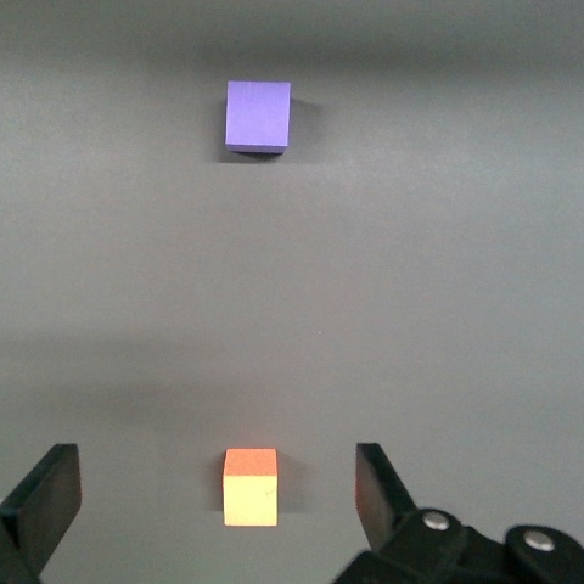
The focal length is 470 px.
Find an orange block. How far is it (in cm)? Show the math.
Location: (250, 486)
Edge pixels: (222, 487), (278, 487)
Size in pixels = 278 - 222 = 56 px
Physical size ≈ 6.2 cm
Distance from the camera = focal length · physical size / size in pixels = 470 · 6.2 / 56 = 52.0 cm
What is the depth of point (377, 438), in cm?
56.7
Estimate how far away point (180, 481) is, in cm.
58.8
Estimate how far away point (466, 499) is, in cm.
57.6
